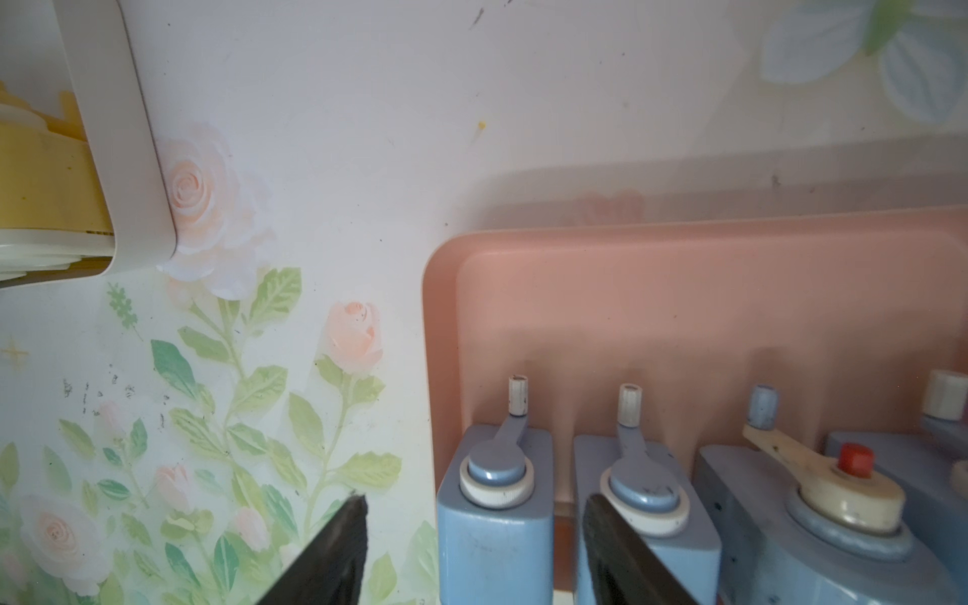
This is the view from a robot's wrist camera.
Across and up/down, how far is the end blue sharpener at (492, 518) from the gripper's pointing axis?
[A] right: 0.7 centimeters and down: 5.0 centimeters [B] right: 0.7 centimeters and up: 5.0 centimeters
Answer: [A]
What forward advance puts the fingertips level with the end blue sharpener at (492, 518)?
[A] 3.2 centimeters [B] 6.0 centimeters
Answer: [A]
